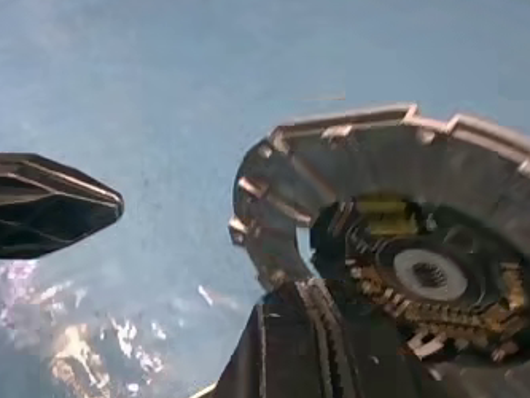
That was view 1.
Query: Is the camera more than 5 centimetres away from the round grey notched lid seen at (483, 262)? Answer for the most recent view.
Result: Yes
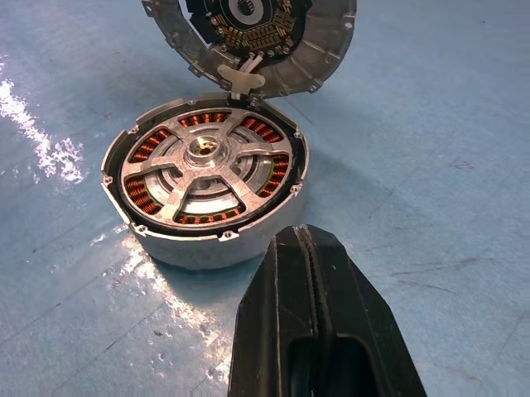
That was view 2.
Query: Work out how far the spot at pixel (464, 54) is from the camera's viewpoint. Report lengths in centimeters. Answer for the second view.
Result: 25.6 centimetres
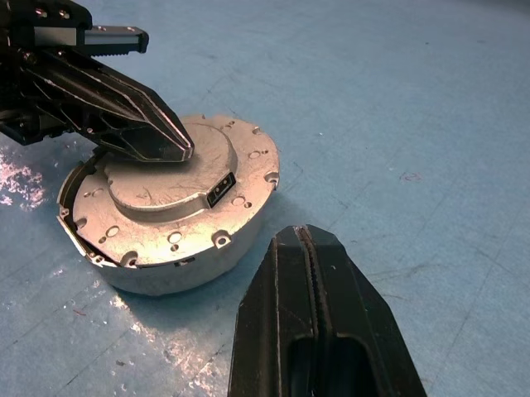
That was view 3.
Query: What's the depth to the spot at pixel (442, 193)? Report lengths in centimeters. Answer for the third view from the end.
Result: 9.6 centimetres
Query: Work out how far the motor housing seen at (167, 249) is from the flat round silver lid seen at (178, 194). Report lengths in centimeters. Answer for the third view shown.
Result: 2.1 centimetres
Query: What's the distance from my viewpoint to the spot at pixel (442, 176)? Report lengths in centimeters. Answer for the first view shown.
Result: 9.4 centimetres
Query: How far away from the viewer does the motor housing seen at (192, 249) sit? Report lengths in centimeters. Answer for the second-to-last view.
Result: 13.0 centimetres
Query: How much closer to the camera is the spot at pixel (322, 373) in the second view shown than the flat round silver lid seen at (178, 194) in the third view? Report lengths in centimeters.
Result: 6.4 centimetres
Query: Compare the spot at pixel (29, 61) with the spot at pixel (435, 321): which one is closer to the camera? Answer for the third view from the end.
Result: The spot at pixel (435, 321)
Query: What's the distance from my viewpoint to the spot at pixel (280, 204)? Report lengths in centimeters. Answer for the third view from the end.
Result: 12.6 centimetres
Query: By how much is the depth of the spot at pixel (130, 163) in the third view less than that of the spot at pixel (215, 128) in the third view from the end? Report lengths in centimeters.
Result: 18.4 centimetres
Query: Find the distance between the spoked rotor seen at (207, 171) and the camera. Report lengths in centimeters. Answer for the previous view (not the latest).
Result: 14.9 centimetres
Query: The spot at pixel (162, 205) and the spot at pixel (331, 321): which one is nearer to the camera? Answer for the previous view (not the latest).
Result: The spot at pixel (331, 321)
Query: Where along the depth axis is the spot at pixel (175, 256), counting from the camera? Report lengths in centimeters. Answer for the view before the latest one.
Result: 13.6 centimetres
